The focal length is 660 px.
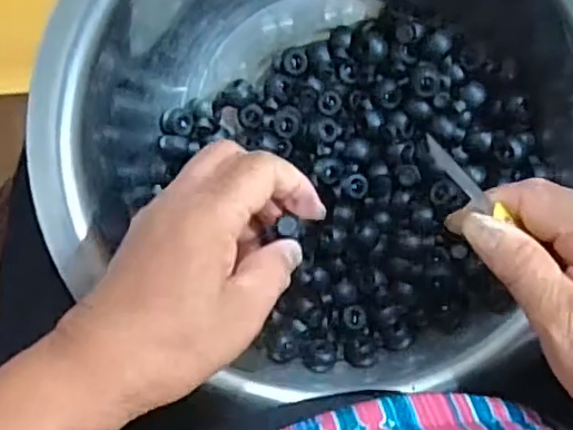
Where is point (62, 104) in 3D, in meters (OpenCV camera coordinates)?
(-0.106, -0.053, 0.321)

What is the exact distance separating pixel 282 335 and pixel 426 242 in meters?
0.096

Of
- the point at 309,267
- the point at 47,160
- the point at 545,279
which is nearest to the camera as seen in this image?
the point at 545,279

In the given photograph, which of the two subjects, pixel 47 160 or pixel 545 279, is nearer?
pixel 545 279

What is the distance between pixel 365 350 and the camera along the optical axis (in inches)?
14.86

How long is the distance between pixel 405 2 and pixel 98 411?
0.272m

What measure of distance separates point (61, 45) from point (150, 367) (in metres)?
0.152

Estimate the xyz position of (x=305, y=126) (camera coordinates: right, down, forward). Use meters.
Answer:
(0.011, -0.052, 0.389)

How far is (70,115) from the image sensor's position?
0.325 m

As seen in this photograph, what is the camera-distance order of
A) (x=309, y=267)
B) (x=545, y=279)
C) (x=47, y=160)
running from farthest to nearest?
1. (x=309, y=267)
2. (x=47, y=160)
3. (x=545, y=279)

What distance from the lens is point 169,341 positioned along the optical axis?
27.3cm

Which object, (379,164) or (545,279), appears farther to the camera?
(379,164)

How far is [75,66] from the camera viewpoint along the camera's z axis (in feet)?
1.041

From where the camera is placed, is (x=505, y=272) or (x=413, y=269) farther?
(x=413, y=269)

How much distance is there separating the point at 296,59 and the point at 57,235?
163 mm

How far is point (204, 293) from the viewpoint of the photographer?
280mm

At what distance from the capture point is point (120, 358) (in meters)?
0.269

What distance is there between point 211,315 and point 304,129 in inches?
5.85

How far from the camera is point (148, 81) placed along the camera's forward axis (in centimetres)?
37.9

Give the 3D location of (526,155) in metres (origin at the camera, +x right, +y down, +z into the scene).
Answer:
(0.135, -0.033, 0.363)

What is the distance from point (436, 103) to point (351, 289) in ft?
0.384

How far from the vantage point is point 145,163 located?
1.282 ft

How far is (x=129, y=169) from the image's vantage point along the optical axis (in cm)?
38.9
